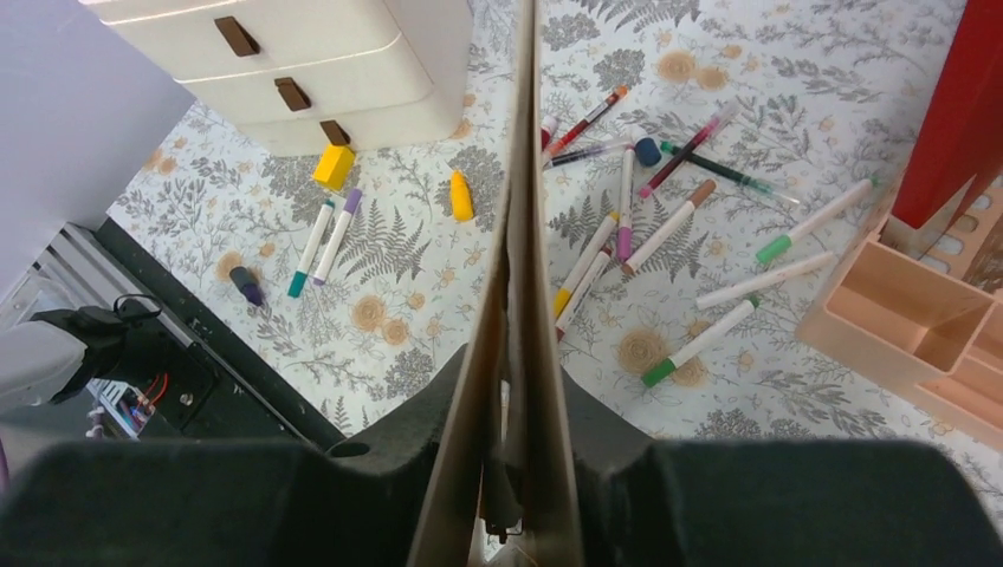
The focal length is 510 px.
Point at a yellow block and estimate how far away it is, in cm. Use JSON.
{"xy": [332, 170], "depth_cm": 60.3}
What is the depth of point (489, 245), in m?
0.546
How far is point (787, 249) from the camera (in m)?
0.462
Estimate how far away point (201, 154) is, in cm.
71.1
